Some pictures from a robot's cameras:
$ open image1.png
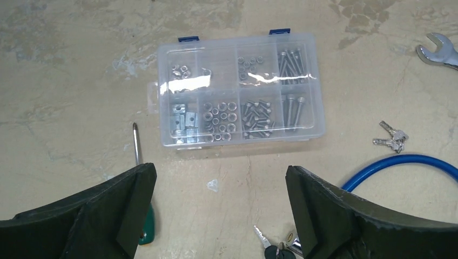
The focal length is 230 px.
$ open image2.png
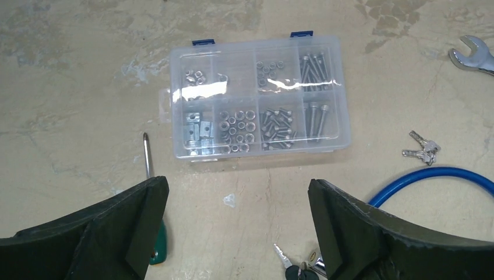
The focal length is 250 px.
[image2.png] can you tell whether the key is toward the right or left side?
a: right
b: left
a
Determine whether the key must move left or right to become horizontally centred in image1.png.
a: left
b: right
a
